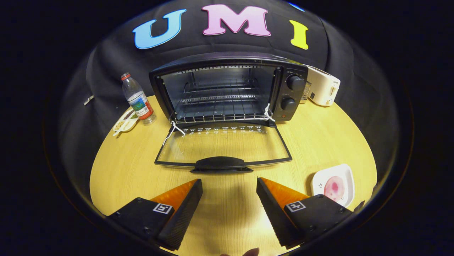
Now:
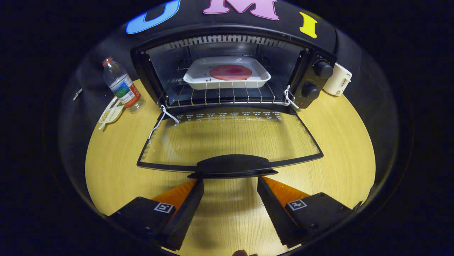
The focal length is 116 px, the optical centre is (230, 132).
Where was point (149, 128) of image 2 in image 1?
[160, 138]
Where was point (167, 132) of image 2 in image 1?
[176, 142]
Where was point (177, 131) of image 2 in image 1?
[184, 141]
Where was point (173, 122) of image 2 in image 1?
[180, 134]
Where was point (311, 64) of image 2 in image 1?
[283, 80]
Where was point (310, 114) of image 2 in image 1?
[295, 125]
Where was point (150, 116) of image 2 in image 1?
[161, 129]
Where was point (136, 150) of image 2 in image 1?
[148, 154]
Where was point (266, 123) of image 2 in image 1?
[249, 135]
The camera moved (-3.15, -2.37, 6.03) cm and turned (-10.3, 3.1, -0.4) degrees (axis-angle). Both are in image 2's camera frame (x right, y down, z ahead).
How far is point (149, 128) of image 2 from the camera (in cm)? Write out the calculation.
In image 1: (160, 138)
Lens distortion: too large to triangulate
Depth by eye ≈ 22.3 cm
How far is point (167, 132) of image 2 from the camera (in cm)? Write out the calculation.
In image 1: (176, 142)
Lens distortion: too large to triangulate
Depth by eye ≈ 21.3 cm
